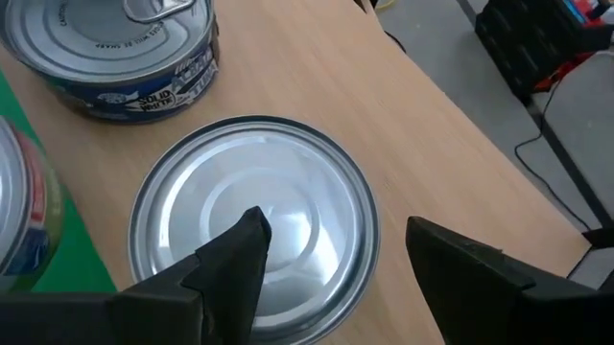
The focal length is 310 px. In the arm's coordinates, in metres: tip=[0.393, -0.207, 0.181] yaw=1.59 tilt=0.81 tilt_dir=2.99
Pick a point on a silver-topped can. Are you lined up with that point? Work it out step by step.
Silver-topped can: pixel (122, 53)
Where the gripper would land if lowered straight down: (332, 235)
Offset right in the picture ≈ -0.089 m
Offset up in the picture ≈ 0.068 m
Picture right, in the arm's axes = (cos(yaw), sin(yaw)) = (cos(1.59), sin(1.59)) = (-0.019, 1.000)
Picture up, in the arm's axes = (-sin(yaw), cos(yaw)) = (-1.000, -0.019)
Move = offset right × picture right + offset up × picture up = -0.089 × (-0.019, 1.000) + 0.068 × (-1.000, -0.019) = (-0.066, -0.090) m
Goal = tip + move = (0.393, -0.207) + (-0.066, -0.090) = (0.327, -0.297) m
Distance to move = √((-0.066)² + (-0.090)²) = 0.112 m
Lined up (within 0.02 m)? 0.112 ≥ 0.02, so no
